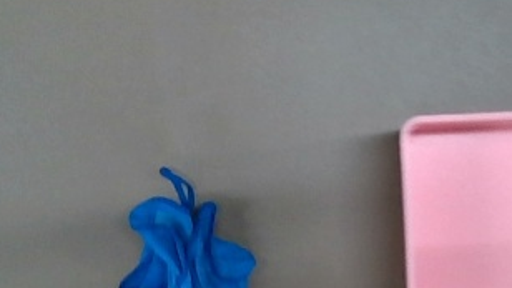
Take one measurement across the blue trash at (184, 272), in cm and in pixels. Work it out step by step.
Physical size ≈ 9.4 cm
Opposite edges: (137, 266), (248, 280)
Size in the image = sqrt((248 - 137)^2 + (280 - 266)^2) = 112 px
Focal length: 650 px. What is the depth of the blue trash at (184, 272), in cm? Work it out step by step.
Depth = focal length * physical size / size in the image = 650 * 9.4 / 112 = 54.6 cm
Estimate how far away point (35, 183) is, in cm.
54.9
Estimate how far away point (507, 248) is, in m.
0.558
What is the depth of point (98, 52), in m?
0.531
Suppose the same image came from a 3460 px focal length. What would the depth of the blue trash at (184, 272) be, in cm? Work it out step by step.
Depth = focal length * physical size / size in the image = 3460 * 9.4 / 112 = 290.4 cm
